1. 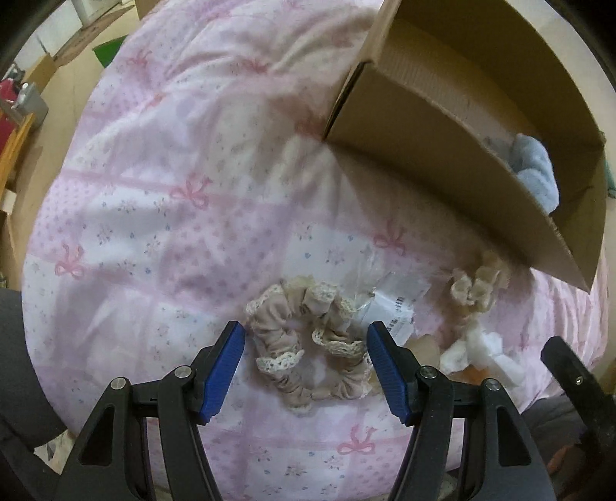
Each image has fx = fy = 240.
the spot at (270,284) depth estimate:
0.122 meters
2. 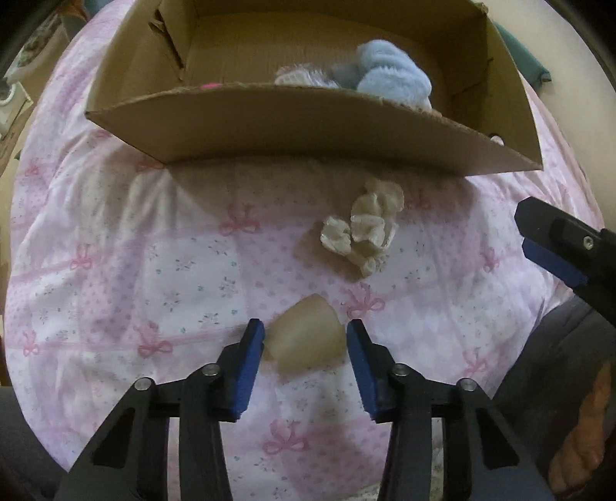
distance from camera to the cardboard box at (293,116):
0.091 meters
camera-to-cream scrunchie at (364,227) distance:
0.124 meters
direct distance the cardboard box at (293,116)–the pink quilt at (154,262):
0.110 meters
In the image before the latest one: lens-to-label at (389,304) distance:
0.125 meters
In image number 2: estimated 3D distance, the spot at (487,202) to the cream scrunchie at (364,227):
0.160 meters
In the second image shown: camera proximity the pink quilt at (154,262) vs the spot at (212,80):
the pink quilt at (154,262)
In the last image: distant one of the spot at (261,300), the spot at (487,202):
the spot at (487,202)
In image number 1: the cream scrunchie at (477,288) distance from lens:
0.127 meters
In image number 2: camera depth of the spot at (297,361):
0.116 meters
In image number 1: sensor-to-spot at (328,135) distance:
0.136 meters
